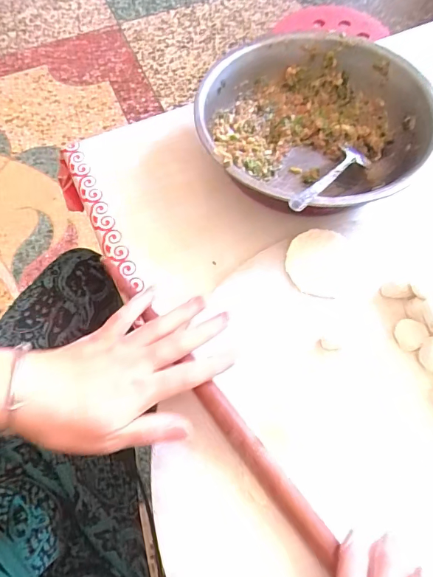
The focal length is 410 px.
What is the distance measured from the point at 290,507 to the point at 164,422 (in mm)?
108

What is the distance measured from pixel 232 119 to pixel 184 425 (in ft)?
1.18

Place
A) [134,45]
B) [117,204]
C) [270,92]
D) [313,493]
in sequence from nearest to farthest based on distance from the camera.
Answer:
1. [313,493]
2. [117,204]
3. [270,92]
4. [134,45]

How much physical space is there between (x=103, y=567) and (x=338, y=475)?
0.24m

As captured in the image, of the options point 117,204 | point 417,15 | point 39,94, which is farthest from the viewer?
point 417,15

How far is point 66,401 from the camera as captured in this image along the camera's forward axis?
0.28 m

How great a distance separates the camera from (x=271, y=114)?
0.51 m

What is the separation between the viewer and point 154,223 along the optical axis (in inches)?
17.81

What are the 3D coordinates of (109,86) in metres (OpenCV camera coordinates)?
(-0.383, -0.721, 1.460)

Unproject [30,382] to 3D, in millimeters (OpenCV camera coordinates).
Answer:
(-128, 65, 280)

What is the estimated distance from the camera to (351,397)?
14.00 inches

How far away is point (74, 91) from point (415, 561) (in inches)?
63.57

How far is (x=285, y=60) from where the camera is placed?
0.50m

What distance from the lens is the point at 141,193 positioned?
0.47 metres

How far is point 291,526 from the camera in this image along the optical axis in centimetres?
30.5

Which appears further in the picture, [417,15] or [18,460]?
[417,15]

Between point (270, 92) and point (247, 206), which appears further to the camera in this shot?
point (270, 92)

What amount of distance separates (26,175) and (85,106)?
0.35m

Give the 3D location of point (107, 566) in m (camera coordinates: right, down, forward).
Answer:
(-0.102, 0.259, 0.383)

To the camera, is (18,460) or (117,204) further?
(117,204)

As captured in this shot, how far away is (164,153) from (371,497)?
401mm

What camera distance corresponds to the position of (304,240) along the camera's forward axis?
421 millimetres

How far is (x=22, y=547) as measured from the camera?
0.34 meters
